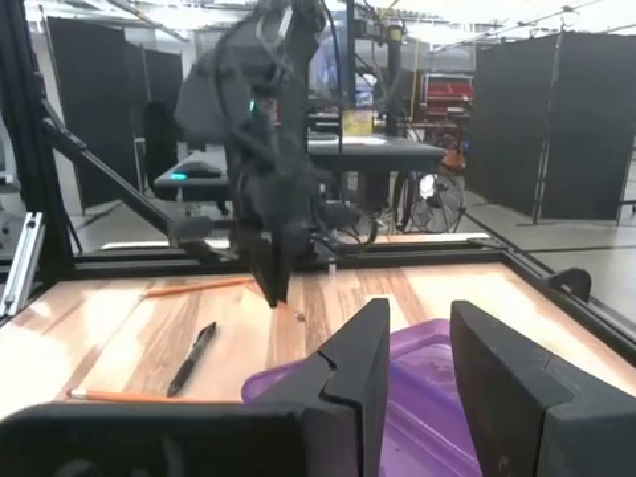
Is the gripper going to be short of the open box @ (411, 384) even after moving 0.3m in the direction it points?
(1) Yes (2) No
2
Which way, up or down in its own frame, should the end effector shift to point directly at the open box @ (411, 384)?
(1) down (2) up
1
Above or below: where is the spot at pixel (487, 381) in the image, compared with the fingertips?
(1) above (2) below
2
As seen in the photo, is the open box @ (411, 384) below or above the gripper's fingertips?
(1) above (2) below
2
